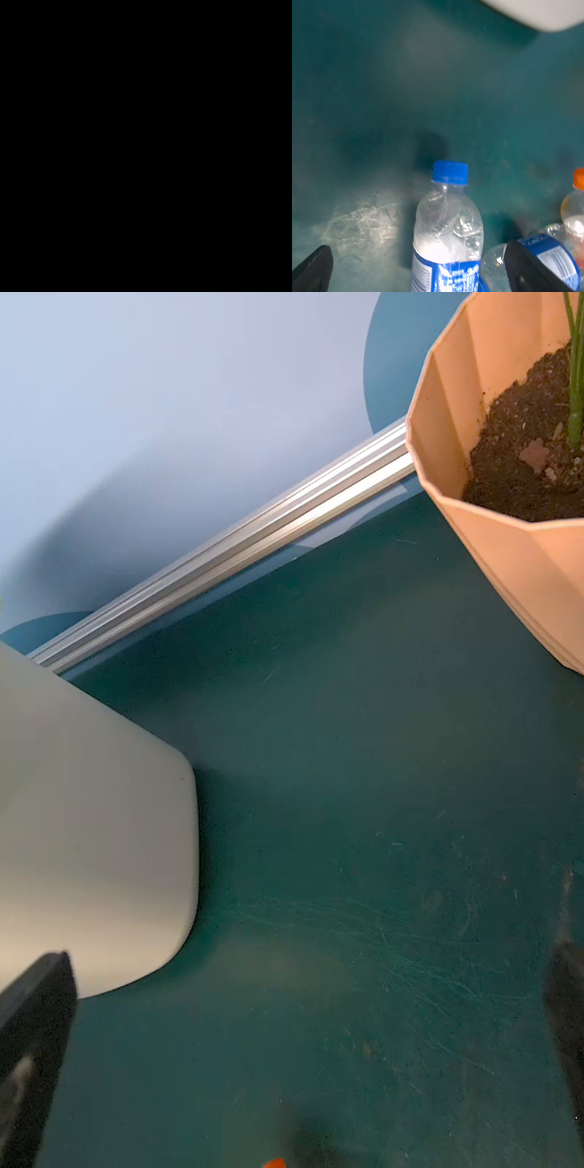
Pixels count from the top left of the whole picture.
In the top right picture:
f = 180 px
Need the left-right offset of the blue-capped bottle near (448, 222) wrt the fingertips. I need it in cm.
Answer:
The horizontal offset in the image from the tool tip to the blue-capped bottle near (448, 222) is 2.6 cm right.
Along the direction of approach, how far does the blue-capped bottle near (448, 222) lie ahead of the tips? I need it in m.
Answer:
The approach depth from the fingertips to the blue-capped bottle near (448, 222) is about 0.032 m.
